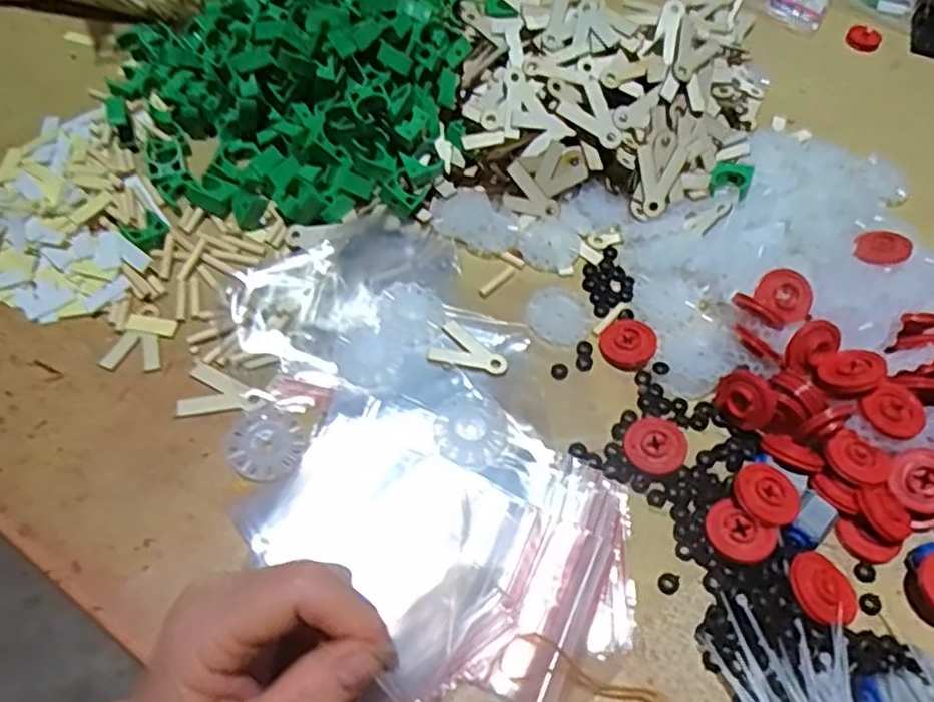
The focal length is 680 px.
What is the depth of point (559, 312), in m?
0.417
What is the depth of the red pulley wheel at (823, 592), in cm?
31.9
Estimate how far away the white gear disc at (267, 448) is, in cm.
35.4
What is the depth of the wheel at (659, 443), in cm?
36.4
